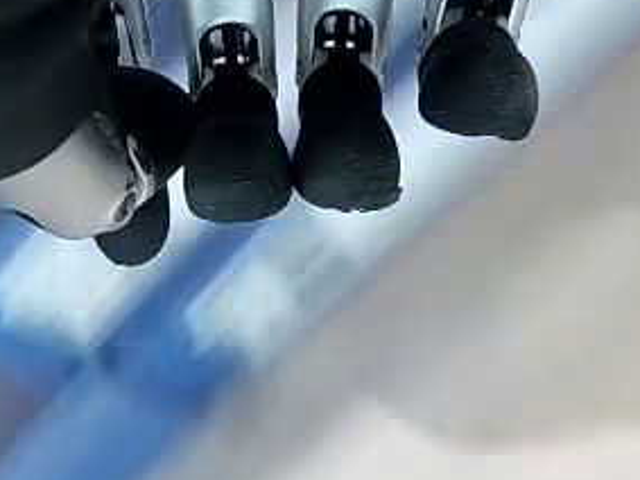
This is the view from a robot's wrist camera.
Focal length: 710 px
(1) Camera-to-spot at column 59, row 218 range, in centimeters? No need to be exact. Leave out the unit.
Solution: 8
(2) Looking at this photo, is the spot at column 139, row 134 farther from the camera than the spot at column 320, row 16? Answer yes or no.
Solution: no
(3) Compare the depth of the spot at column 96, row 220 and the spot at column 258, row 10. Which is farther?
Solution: spot at column 258, row 10
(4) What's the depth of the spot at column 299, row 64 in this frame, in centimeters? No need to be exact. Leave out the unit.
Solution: 12
